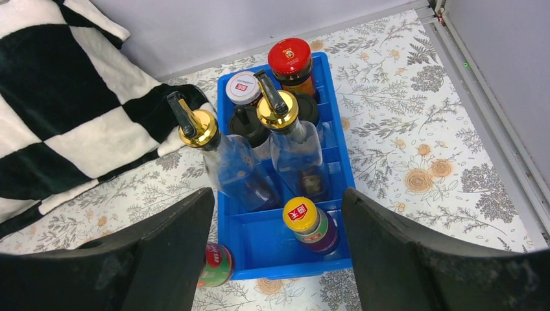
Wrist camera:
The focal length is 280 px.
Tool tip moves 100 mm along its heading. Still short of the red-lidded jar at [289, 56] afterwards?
yep
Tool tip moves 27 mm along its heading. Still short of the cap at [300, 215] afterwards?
yep
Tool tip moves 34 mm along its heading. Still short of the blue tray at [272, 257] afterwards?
yep
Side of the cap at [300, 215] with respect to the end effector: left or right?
right
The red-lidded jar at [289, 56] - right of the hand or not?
yep
